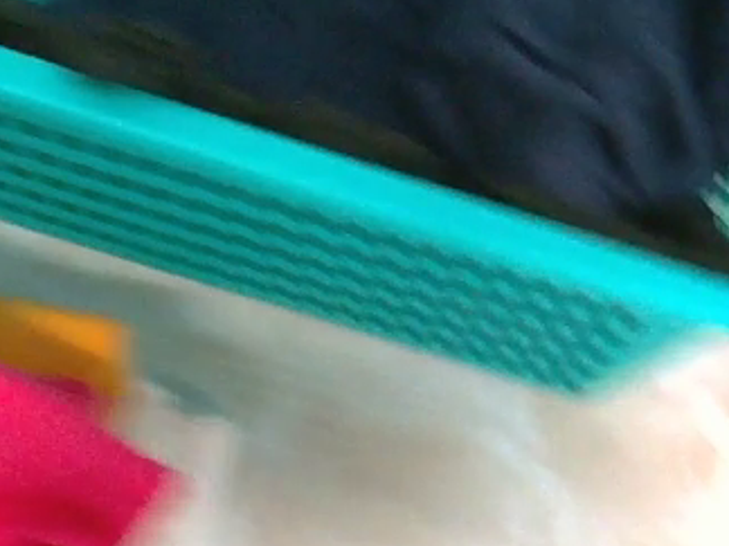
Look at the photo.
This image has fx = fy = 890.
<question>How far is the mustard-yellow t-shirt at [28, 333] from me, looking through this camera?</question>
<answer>220mm, roughly.</answer>
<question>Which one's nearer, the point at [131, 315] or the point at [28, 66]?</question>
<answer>The point at [28, 66] sits closer.</answer>
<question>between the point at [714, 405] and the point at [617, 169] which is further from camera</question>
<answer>I'd go with the point at [714, 405].</answer>
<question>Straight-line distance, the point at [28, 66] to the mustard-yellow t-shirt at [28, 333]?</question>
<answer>61mm or so.</answer>
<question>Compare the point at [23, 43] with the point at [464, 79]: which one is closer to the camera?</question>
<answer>The point at [23, 43] is the nearer one.</answer>
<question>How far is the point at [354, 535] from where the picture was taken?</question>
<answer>The camera is 265mm from the point at [354, 535].</answer>
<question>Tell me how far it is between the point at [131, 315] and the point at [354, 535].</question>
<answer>Best guess: 105mm.</answer>
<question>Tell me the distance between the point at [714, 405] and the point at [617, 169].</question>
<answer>They're about 111mm apart.</answer>
